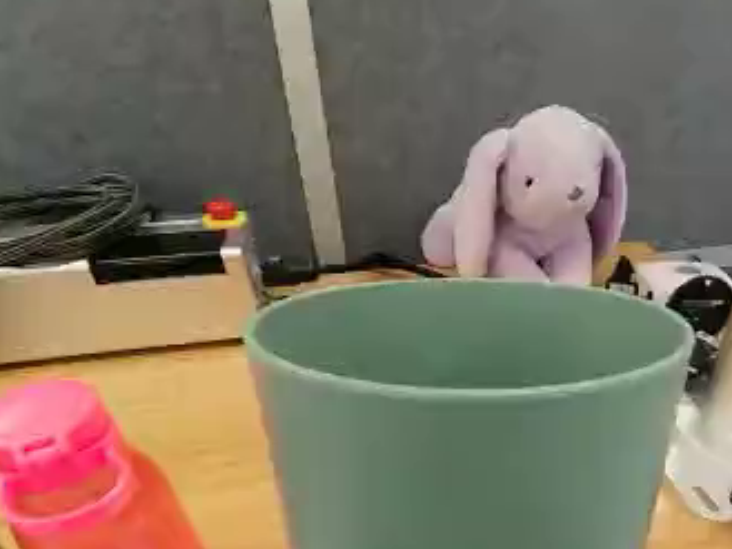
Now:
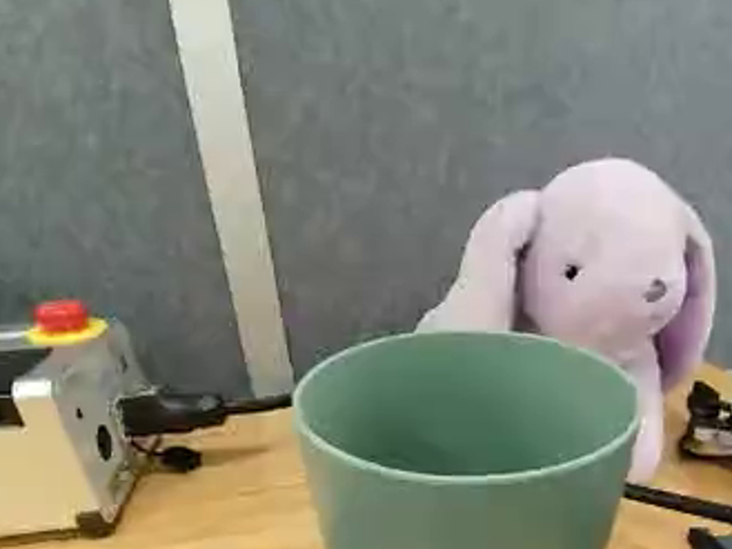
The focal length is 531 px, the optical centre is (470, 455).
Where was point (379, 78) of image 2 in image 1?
[405, 34]
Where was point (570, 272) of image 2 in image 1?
[528, 182]
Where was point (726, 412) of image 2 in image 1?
[632, 273]
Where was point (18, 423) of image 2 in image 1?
[223, 272]
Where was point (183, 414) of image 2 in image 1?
[297, 273]
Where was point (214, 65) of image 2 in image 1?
[295, 29]
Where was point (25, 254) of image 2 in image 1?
[171, 166]
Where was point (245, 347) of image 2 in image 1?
[313, 227]
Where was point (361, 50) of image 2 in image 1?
[393, 14]
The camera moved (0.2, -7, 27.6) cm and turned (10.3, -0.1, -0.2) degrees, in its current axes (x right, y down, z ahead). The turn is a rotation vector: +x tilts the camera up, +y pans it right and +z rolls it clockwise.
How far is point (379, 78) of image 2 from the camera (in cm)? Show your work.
Same point in image 1: (405, 34)
Lens distortion: small
Corrected for the turn = (405, 34) rotated by (-10.3, 0.1, 0.2) degrees = (414, 171)
Shift in y = 171 - 78 = 93 px
Pixels from centre = 171 - 455 = -284 px
Depth = (focal length * move down - pixels from centre * move ahead) / shift = (531 * (-7) - (-284) * 27.6) / 93 = (-3717 - (-7838.4)) / 93 = 4121.4 / 93 = 44.3 cm
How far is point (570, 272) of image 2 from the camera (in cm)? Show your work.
Same point in image 1: (528, 182)
Lens distortion: small
Corrected for the turn = (528, 182) rotated by (-10.3, 0.1, 0.2) degrees = (526, 294)
Shift in x = 526 - 570 = -44 px
Pixels from centre = 526 - 470 = 56 px
Depth = (focal length * move right - pixels from centre * move ahead) / shift = (531 * 0.2 - 56 * 27.6) / (-44) = (106.2 - 1545.6) / (-44) = -1439.4 / (-44) = 32.7 cm
